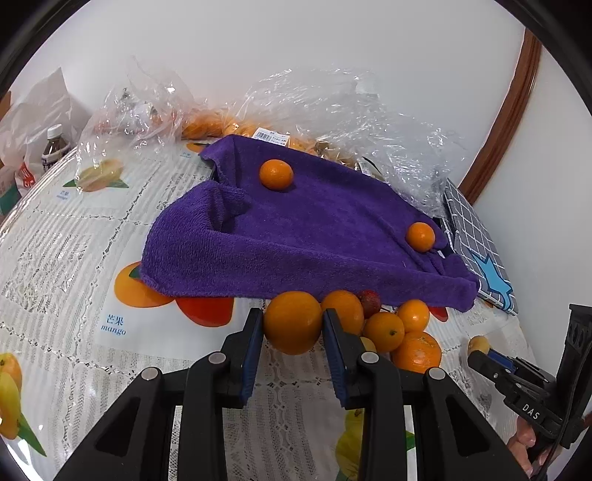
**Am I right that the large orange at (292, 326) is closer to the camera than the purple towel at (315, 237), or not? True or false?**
True

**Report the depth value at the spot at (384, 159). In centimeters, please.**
36.2

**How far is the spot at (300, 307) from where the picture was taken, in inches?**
4.4

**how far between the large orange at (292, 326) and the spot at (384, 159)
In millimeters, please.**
368

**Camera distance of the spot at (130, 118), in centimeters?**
19.4

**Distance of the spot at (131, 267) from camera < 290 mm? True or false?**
True

